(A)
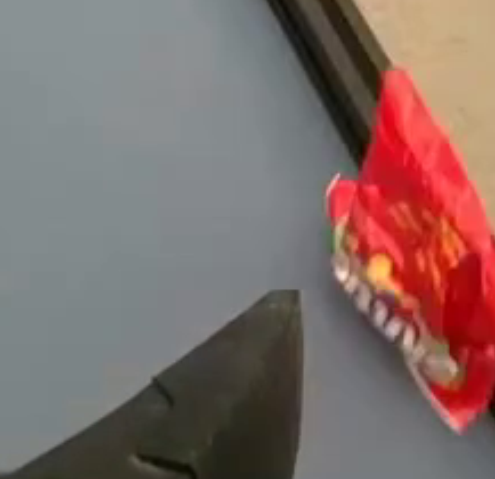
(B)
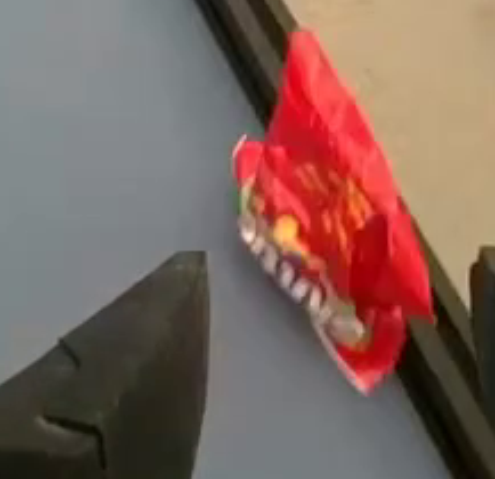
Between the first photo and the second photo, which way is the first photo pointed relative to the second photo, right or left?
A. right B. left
B

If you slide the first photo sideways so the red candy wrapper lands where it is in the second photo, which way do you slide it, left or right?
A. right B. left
B

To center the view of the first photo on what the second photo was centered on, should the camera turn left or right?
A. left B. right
B

